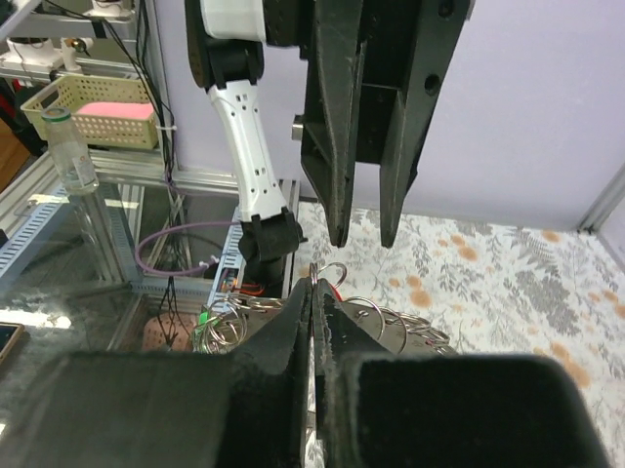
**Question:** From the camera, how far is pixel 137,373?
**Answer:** 0.033 m.

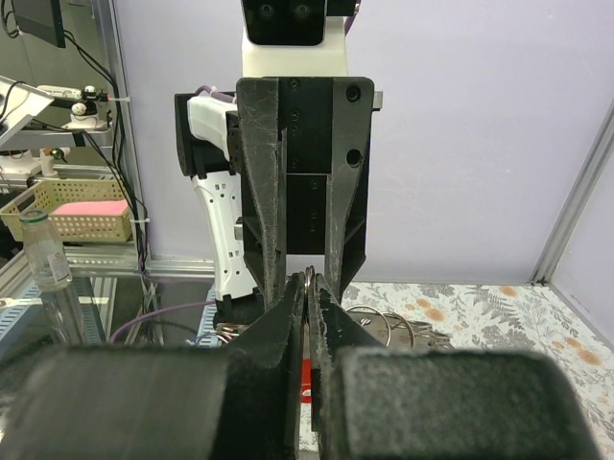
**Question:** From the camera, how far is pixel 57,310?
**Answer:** 0.755 m.

